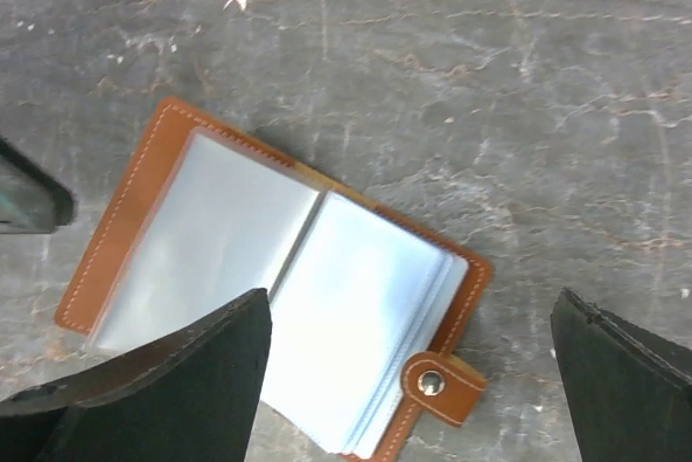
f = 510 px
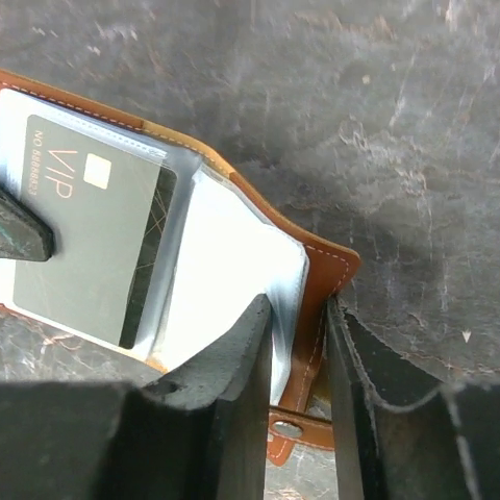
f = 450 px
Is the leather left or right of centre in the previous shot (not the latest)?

right

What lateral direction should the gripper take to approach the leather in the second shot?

right

